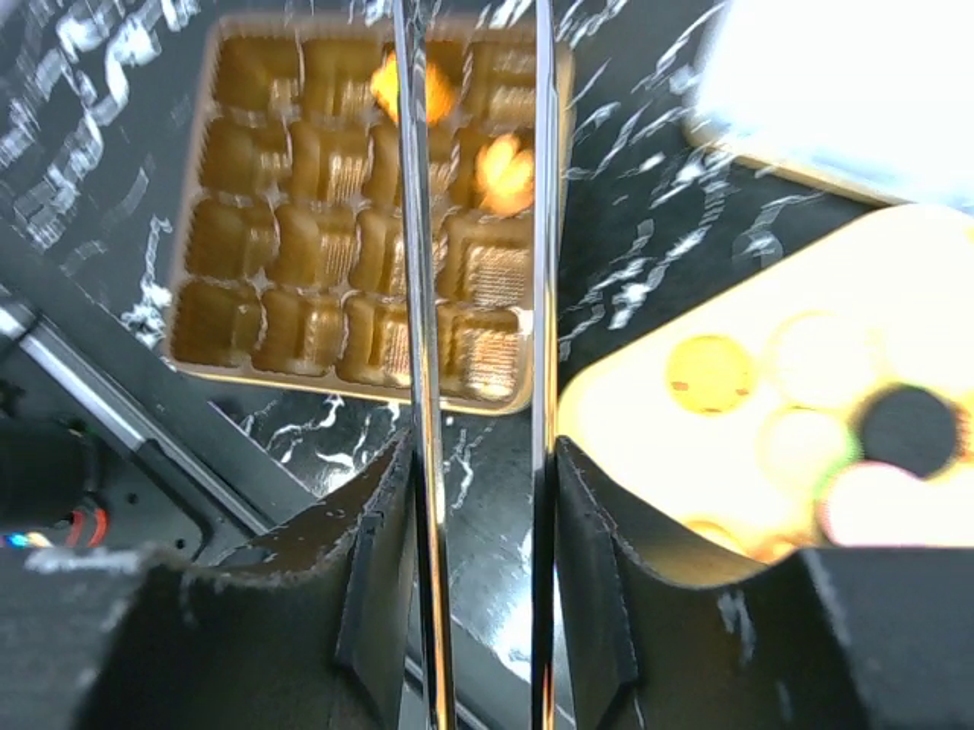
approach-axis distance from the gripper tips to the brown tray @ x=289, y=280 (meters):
0.154
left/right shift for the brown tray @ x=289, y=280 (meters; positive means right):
-0.103
